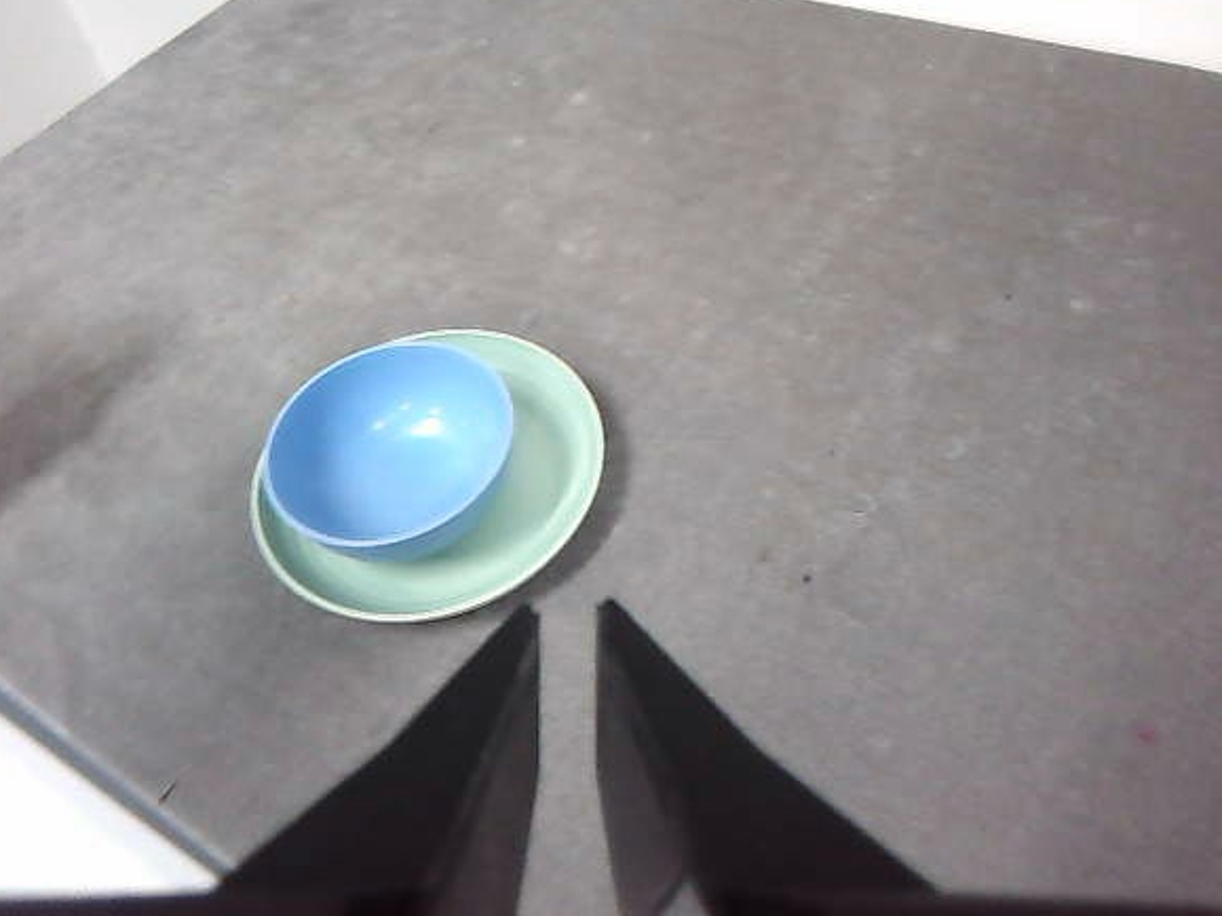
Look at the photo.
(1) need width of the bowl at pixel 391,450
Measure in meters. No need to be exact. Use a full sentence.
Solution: The width across the bowl at pixel 391,450 works out to 0.13 meters.
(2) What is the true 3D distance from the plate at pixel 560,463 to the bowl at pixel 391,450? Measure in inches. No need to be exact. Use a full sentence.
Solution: The estimated distance from the bowl at pixel 391,450 to the plate at pixel 560,463 is 4 inches.
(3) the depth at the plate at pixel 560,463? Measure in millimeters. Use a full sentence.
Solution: Looking through the camera, the plate at pixel 560,463 is about 545 millimeters away.
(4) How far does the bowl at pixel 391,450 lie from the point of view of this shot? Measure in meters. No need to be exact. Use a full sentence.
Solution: The depth of the bowl at pixel 391,450 is 0.56 meters.
